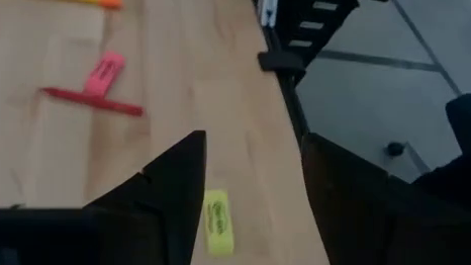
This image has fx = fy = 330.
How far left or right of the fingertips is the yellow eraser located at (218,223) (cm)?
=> 1.9 cm to the left
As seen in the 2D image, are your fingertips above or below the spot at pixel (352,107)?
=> below
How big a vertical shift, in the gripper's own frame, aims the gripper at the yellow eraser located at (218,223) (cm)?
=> 13.6 cm down
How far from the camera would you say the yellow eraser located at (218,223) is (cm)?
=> 26.8 cm
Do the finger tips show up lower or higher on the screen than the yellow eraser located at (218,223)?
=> higher
